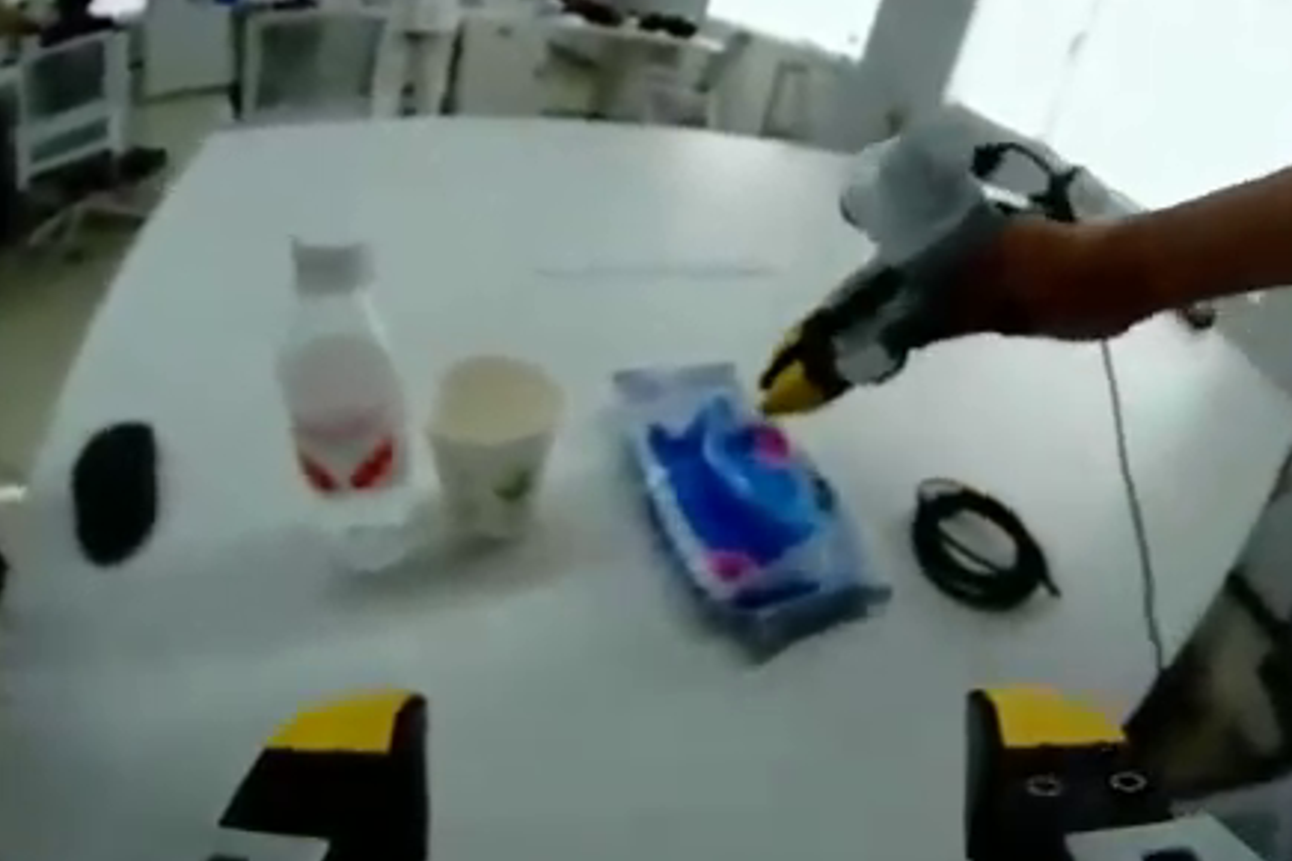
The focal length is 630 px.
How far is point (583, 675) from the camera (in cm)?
28.4
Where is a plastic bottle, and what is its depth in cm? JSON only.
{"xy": [343, 396], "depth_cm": 22.1}
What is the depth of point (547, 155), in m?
0.86
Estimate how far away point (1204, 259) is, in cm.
23.8
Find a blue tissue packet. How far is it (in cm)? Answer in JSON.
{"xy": [758, 538], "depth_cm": 34.4}
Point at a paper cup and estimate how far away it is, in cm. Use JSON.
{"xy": [494, 411], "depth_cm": 30.5}
